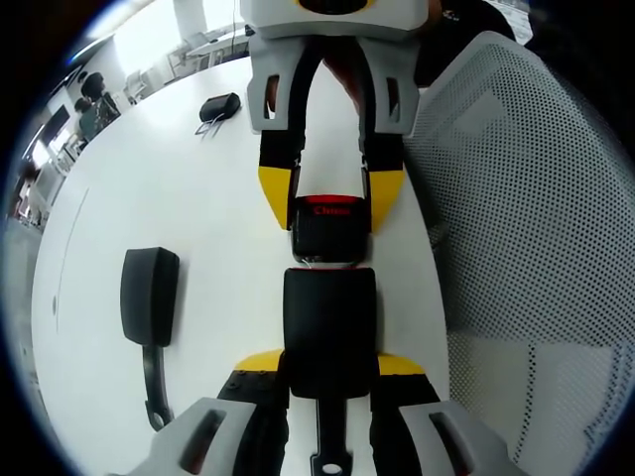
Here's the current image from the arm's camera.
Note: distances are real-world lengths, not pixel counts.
* **range pixel [504, 215] to pixel [444, 242]:** 6.4 cm
* **dist pixel [184, 103] to pixel [457, 394]:** 56.8 cm
* **range to pixel [504, 215]:** 10.7 cm
* **range delta pixel [184, 103] minus pixel [226, 241]:** 10.2 cm
* **true distance pixel [486, 361] to pixel [209, 394]:** 21.5 cm
* **measured depth of pixel [444, 242]:** 16.5 cm
* **pixel [486, 361] camera depth:** 11.8 cm
* **pixel [209, 394] depth estimate:** 10.7 cm
